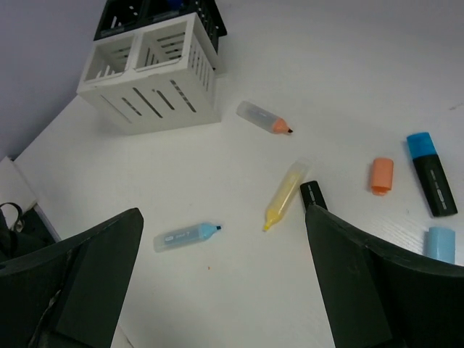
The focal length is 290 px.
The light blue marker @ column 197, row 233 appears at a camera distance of 39.6cm.
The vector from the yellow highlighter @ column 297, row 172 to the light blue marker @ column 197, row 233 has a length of 16.1cm.
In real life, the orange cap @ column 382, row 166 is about 4.5cm long.
